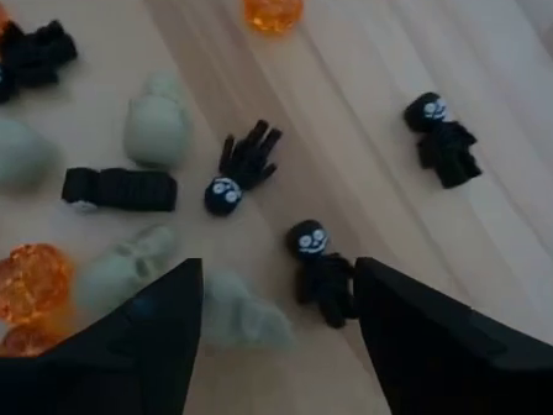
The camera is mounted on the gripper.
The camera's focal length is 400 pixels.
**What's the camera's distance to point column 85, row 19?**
I'd say 13.7 centimetres.

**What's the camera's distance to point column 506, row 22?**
I'd say 17.8 centimetres.

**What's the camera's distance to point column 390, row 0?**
I'd say 16.7 centimetres.

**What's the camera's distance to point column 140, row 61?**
I'd say 13.8 centimetres.

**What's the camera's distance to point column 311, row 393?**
I'd say 12.8 centimetres.

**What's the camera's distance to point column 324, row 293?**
I'd say 12.9 centimetres.

